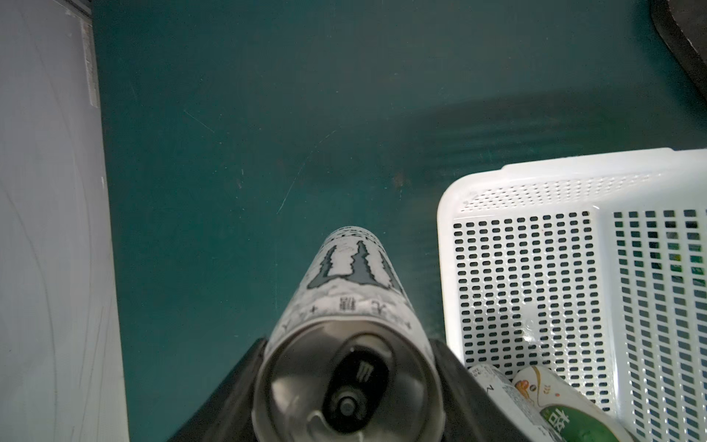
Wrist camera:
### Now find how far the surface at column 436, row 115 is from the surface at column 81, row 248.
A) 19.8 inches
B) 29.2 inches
A

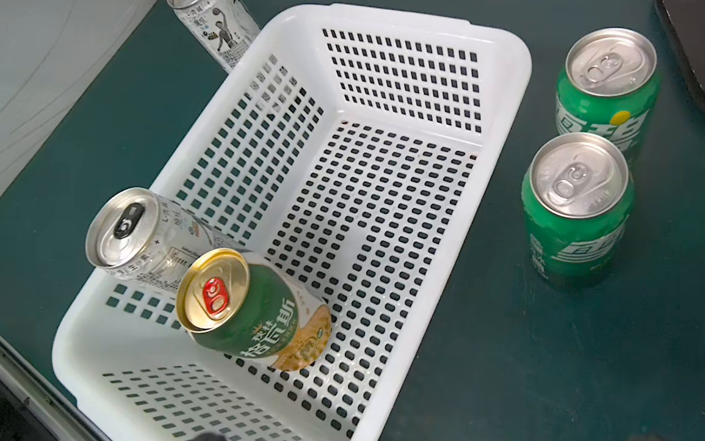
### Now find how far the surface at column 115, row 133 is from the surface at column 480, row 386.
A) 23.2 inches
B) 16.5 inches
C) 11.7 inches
A

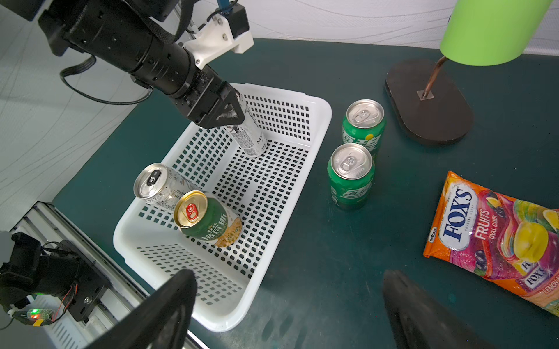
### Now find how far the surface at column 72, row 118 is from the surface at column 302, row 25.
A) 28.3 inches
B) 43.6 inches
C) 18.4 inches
A

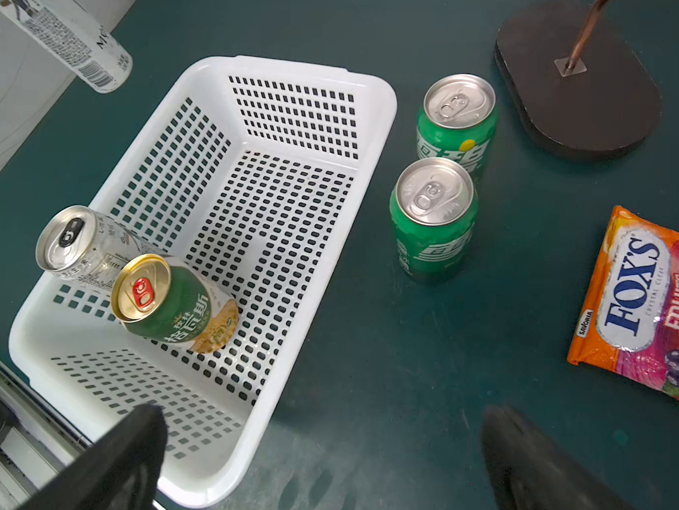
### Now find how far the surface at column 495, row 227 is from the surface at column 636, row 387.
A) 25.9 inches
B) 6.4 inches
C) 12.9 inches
B

